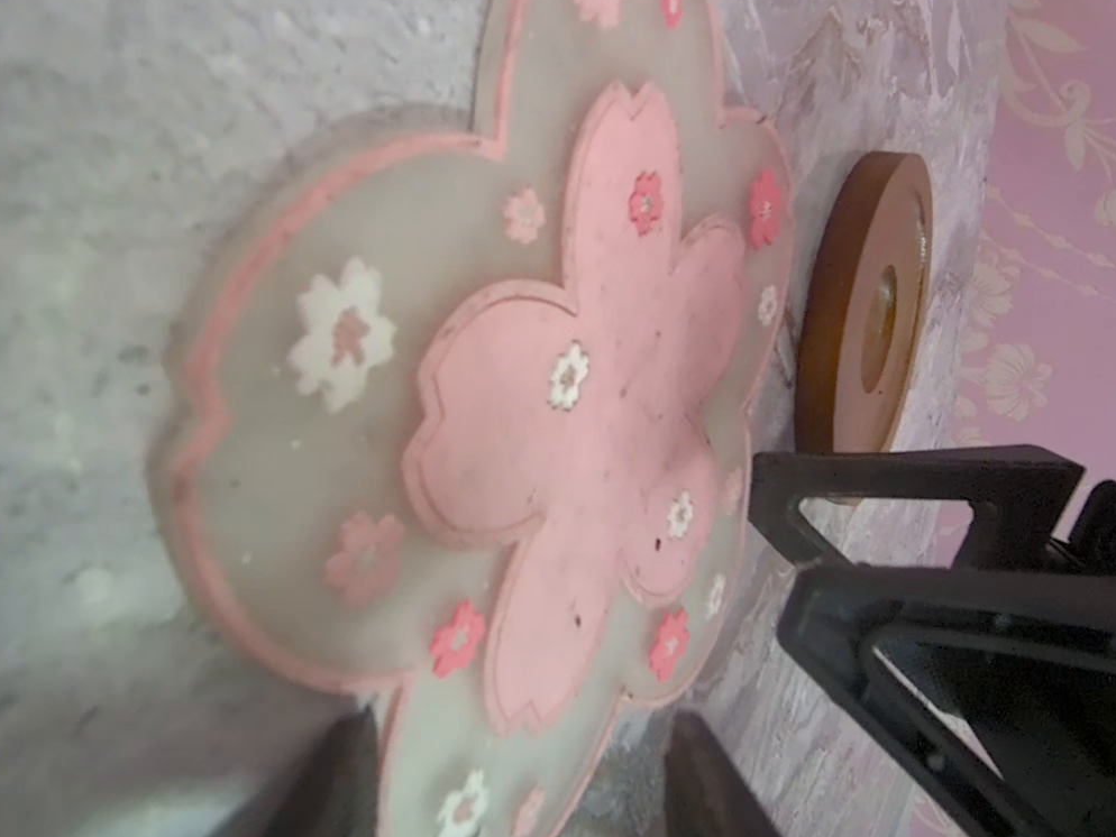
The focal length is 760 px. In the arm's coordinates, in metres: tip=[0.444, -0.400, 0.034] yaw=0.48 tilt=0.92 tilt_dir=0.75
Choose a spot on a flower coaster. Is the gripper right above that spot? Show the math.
Flower coaster: pixel (450, 478)
Spot straight below the gripper: (417, 698)
Error right in the picture ≈ 0.007 m
Error up in the picture ≈ 0.028 m
Picture right, in the arm's axes = (cos(yaw), sin(yaw)) = (cos(0.48), sin(0.48)) = (0.887, 0.462)
Picture up, in the arm's axes = (-sin(yaw), cos(yaw)) = (-0.462, 0.887)
Move = error right × picture right + error up × picture up = 0.007 × (0.887, 0.462) + 0.028 × (-0.462, 0.887) = (-0.007, 0.028) m
Target = tip + move = (0.444, -0.400) + (-0.007, 0.028) = (0.437, -0.372) m
Distance to move = √((-0.007)² + 0.028²) = 0.029 m
Lined up (within 0.02 m)? 0.029 ≥ 0.02, so no
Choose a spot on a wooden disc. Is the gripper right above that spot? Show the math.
Wooden disc: pixel (869, 291)
Spot straight below the gripper: (417, 698)
Error right in the picture ≈ 0.182 m
Error up in the picture ≈ 0.024 m
Picture right, in the arm's axes = (cos(yaw), sin(yaw)) = (cos(0.48), sin(0.48)) = (0.887, 0.462)
Picture up, in the arm's axes = (-sin(yaw), cos(yaw)) = (-0.462, 0.887)
Move = error right × picture right + error up × picture up = 0.182 × (0.887, 0.462) + 0.024 × (-0.462, 0.887) = (0.150, 0.105) m
Target = tip + move = (0.444, -0.400) + (0.150, 0.105) = (0.594, -0.295) m
Distance to move = √(0.150² + 0.105²) = 0.183 m
Lined up (within 0.02 m)? 0.183 ≥ 0.02, so no
